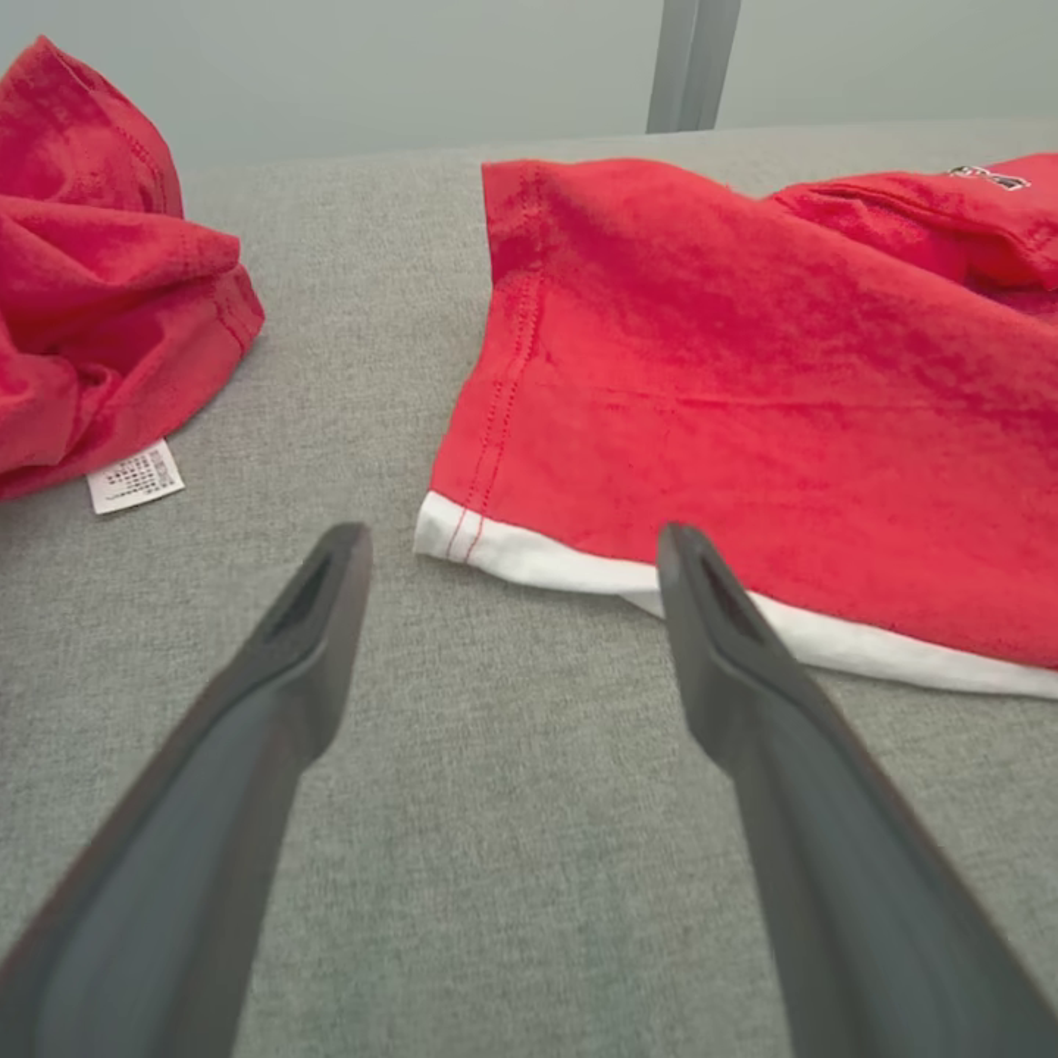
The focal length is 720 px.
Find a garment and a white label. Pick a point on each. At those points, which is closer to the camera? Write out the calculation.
Garment: at (991, 387), depth ≈ 19.4 cm
White label: at (141, 479), depth ≈ 22.3 cm
Depths: 19.4 < 22.3
Closer: garment
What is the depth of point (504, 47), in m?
0.628
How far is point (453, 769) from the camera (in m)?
0.172
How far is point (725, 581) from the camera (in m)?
0.091
